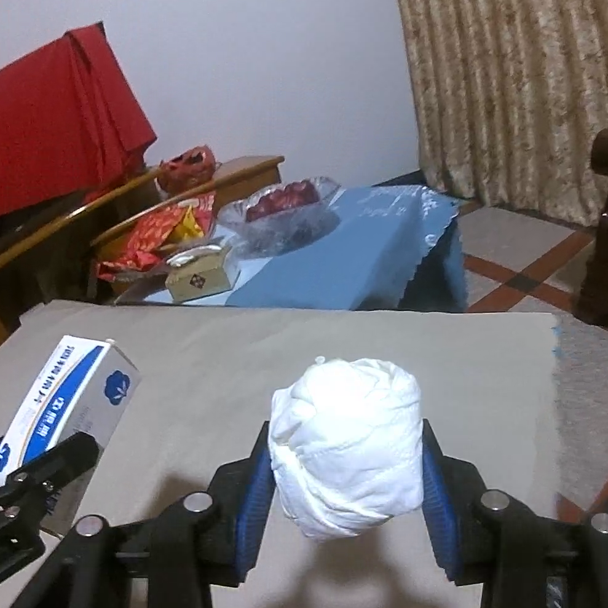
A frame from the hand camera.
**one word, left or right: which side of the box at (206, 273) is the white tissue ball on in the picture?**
right

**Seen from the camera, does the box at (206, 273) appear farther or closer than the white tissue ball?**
farther

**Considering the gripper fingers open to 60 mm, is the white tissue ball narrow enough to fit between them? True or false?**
True.

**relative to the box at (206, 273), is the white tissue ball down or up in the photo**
down

